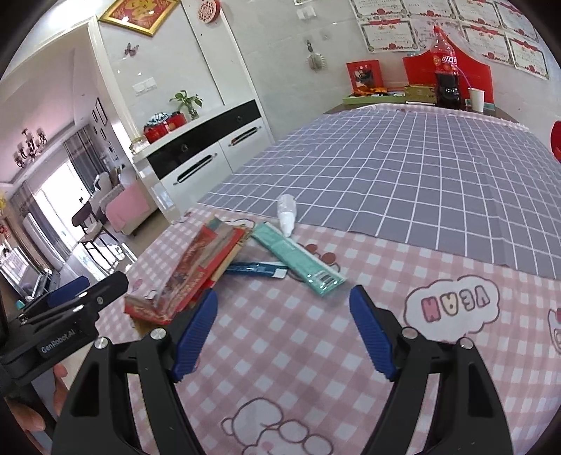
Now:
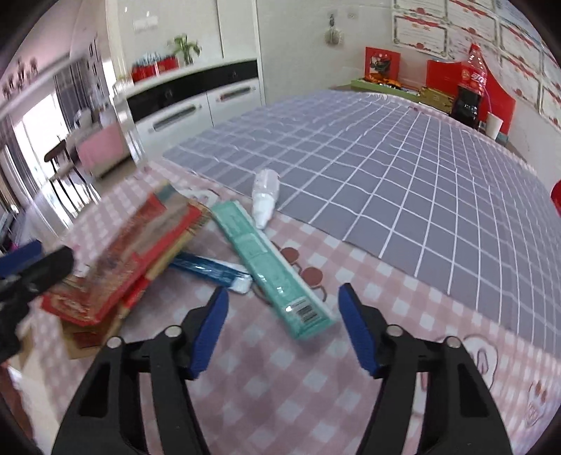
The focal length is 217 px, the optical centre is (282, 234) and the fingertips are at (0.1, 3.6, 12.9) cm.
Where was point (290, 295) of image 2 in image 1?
[314, 270]
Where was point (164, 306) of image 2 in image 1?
[225, 300]
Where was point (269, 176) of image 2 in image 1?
[287, 198]
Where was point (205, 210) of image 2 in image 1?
[247, 229]
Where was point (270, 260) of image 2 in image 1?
[298, 253]
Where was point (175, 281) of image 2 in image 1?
[231, 282]
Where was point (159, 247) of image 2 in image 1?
[217, 259]
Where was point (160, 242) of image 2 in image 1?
[218, 255]
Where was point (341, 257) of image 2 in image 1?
[347, 242]
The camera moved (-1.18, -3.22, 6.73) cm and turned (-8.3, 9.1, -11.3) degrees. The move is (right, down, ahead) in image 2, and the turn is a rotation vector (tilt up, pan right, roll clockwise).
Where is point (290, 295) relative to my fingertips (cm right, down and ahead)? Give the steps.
Match in image 1: (314, 270)
Lens distortion: small
Corrected for the turn = (314, 270) rotated by (8.3, -9.1, 11.3) degrees = (275, 240)
Parallax in y = 240 - 295 = -55 px
Pixels from centre = 240 - 234 = 6 px
Depth = (focal length * move down - pixels from centre * move ahead) / parallax = (217 * (-3.22) - 6 * 6.73) / (-55) = (-698.74 - 40.38) / (-55) = -739.12 / (-55) = 13.4 cm
Right of the camera = (x - centre x) * depth / focal length = (290 - 282) * 13.4 / 217 = 0.5 cm
Down from the camera = (y - centre y) * depth / focal length = (295 - 234) * 13.4 / 217 = 3.8 cm
From the fingertips = (right, down, depth) - fingertips = (0.5, 3.8, 13.4) - (0.1, 3.6, 12.9) = (0.4, 0.2, 0.5) cm
Would closing now pinch that exact spot? yes
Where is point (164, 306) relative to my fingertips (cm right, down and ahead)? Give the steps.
Match in image 1: (225, 300)
Lens distortion: too large to triangulate
Depth by eye: about 13.9 cm
Right of the camera: about -8.9 cm
Down from the camera: about 5.5 cm
From the fingertips = (right, down, depth) - fingertips = (-8.9, 5.5, 13.9) - (0.1, 3.6, 12.9) = (-9.0, 1.9, 1.0) cm
Would closing now pinch that exact spot? no
